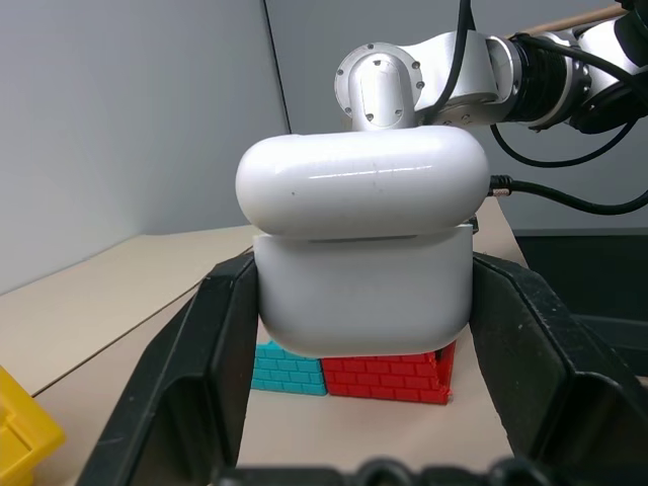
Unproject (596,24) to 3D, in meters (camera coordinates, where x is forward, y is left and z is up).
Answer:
(0.284, -0.197, 0.159)

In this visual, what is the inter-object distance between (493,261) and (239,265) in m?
0.056

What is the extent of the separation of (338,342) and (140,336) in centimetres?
35.3

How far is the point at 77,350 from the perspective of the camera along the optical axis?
0.381 m

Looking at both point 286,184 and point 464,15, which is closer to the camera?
point 286,184

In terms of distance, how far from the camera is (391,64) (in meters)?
0.243

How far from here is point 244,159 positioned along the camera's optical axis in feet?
0.259

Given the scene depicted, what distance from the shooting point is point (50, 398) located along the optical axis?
0.998 ft

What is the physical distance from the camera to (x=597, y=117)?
0.294m

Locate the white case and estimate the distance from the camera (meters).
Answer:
[361,243], 0.087 meters

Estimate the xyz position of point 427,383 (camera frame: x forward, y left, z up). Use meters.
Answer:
(0.213, -0.056, -0.074)

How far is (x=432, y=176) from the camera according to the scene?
0.074 meters

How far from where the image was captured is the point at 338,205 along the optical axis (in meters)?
0.075

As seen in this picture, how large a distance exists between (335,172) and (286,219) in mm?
13

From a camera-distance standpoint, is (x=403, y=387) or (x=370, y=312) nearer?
(x=370, y=312)

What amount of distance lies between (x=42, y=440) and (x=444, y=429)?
0.200m

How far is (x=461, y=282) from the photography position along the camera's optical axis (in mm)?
87

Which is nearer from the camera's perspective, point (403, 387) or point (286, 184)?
point (286, 184)
